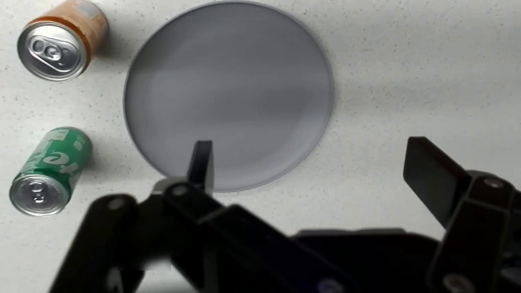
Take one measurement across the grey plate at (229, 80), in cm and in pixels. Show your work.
Physical span ~ 26.6 cm
Edges: (130, 65), (326, 124)
Span in the image = sqrt((326 - 130)**2 + (124 - 65)**2) = 205 px
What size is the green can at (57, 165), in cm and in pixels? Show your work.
Physical span ~ 11.1 cm
Edges: (25, 213), (80, 131)
Span in the image = sqrt((80 - 25)**2 + (213 - 131)**2) = 99 px
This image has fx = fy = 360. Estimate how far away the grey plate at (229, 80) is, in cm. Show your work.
Distance = focal length * physical span / span in the image = 360 * 26.6 / 205 = 46.7 cm
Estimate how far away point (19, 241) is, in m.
0.51
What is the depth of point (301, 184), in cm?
54.6
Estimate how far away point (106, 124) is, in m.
0.45
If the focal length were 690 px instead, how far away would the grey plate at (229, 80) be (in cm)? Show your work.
Distance = focal length * physical span / span in the image = 690 * 26.6 / 205 = 89.5 cm
